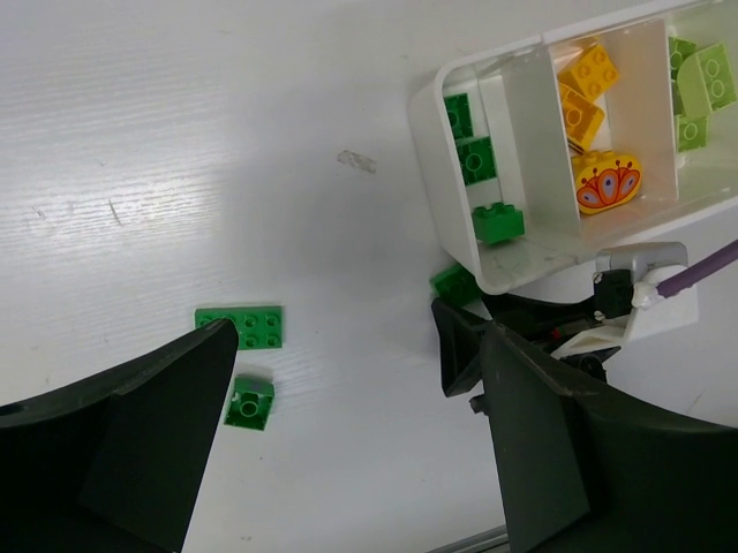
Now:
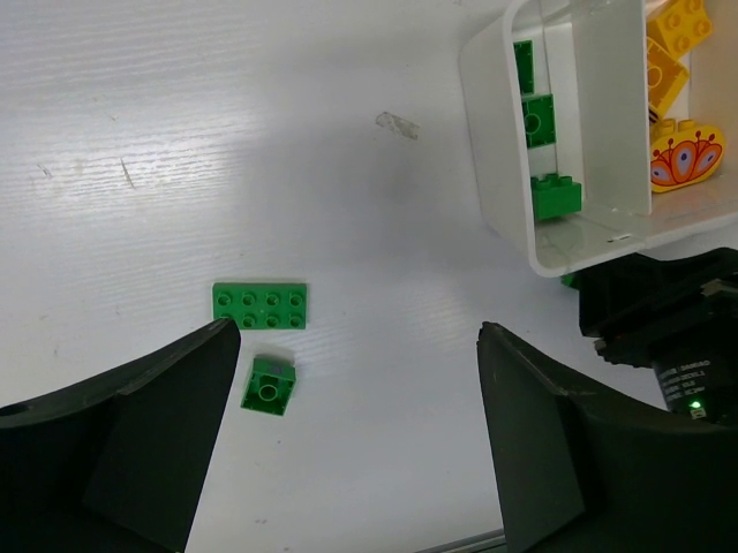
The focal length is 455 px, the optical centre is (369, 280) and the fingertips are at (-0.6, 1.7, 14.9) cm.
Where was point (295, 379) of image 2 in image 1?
[274, 395]
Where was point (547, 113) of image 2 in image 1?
[486, 152]
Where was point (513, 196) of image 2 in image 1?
[458, 223]
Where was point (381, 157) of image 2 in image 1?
[344, 189]
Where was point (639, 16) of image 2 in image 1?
[550, 70]
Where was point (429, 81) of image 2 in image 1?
[383, 124]
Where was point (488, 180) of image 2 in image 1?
[439, 210]
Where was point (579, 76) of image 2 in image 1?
[512, 120]
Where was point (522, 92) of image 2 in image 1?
[462, 136]
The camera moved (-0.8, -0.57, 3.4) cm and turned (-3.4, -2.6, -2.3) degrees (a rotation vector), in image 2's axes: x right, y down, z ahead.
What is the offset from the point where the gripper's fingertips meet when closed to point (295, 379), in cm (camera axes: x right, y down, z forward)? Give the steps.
In image 1: (274, 395)
Lens distortion: small
Corrected for the turn = (274, 395) rotated by (3.4, 2.6, 2.3) degrees = (293, 362)
Shift in y = 362 - 379 = -17 px
Pixels from centre = 362 - 280 = 82 px
Depth = (focal length × move down - pixels from centre × move ahead) / shift = (455 × (-0.57) - 82 × 3.4) / (-17) = (-259.35 - 278.8) / (-17) = -538.15 / (-17) = 31.7 cm
Right of the camera = (x - centre x) × depth / focal length = (295 - 369) × 31.7 / 455 = -5.2 cm
Down from the camera = (y - centre y) × depth / focal length = (379 - 280) × 31.7 / 455 = 6.9 cm
Offset = (right, down, depth) - fingertips = (-5.2, 6.9, 31.7) - (-0.6, 1.7, 14.9) = (-4.6, 5.2, 16.8) cm
Between the fingers? no
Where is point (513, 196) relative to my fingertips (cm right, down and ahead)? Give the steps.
In image 1: (458, 223)
Lens distortion: small
Corrected for the turn = (458, 223) rotated by (3.4, 2.6, 2.3) degrees = (483, 199)
Shift in x = 483 - 513 = -30 px
Pixels from centre = 483 - 369 = 114 px
Depth = (focal length × move right - pixels from centre × move ahead) / shift = (455 × (-0.8) - 114 × 3.4) / (-30) = (-364 - 387.6) / (-30) = -751.6 / (-30) = 25.1 cm
Right of the camera = (x - centre x) × depth / focal length = (513 - 369) × 25.1 / 455 = 7.9 cm
Down from the camera = (y - centre y) × depth / focal length = (196 - 280) × 25.1 / 455 = -4.6 cm
Offset = (right, down, depth) - fingertips = (7.9, -4.6, 25.1) - (-0.6, 1.7, 14.9) = (8.5, -6.3, 10.2) cm
Between the fingers? no
